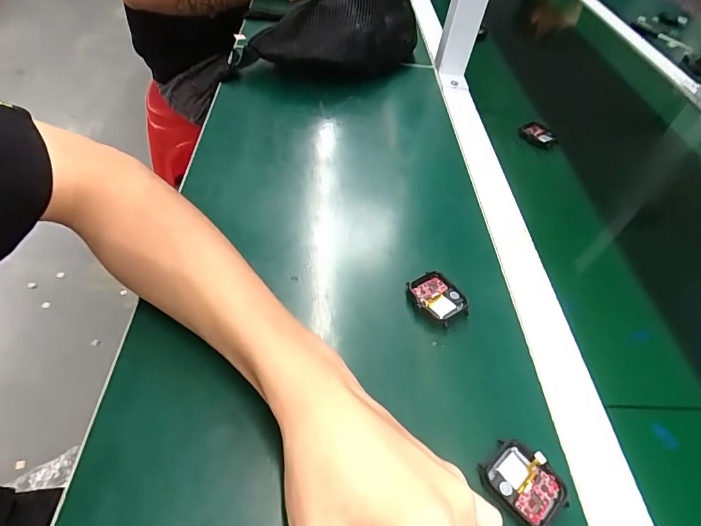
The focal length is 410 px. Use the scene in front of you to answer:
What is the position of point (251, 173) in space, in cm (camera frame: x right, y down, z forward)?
(-10.0, -9.1, 41.9)

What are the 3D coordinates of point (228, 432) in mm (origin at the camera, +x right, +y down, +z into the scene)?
(-76, 105, 257)

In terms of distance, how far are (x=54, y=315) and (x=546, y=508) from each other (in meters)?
1.28

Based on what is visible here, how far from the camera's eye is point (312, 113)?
20.38 inches

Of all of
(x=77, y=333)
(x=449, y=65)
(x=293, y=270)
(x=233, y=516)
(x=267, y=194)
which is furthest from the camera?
(x=77, y=333)

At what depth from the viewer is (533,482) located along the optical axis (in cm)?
24.9

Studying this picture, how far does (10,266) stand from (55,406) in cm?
48.4

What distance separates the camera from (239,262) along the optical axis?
0.951ft

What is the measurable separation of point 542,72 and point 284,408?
4.262 ft

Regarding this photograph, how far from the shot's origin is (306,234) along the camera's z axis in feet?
1.27

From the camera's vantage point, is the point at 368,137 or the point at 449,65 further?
the point at 449,65

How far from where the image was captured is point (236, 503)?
237 mm

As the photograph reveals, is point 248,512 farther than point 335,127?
No

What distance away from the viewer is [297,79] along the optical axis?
0.56m

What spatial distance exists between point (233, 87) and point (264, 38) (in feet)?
0.24

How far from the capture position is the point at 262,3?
74.6cm

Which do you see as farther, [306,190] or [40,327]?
[40,327]

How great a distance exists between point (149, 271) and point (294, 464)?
165mm

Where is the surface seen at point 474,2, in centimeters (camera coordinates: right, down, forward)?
(15.5, -32.6, 51.7)

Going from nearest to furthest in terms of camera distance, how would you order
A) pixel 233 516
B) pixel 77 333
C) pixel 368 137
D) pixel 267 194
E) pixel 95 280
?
pixel 233 516 < pixel 267 194 < pixel 368 137 < pixel 77 333 < pixel 95 280

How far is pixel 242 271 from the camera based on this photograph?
28.2 centimetres

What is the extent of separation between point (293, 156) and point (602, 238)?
748 millimetres

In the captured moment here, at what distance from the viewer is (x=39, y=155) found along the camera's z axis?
0.933 ft
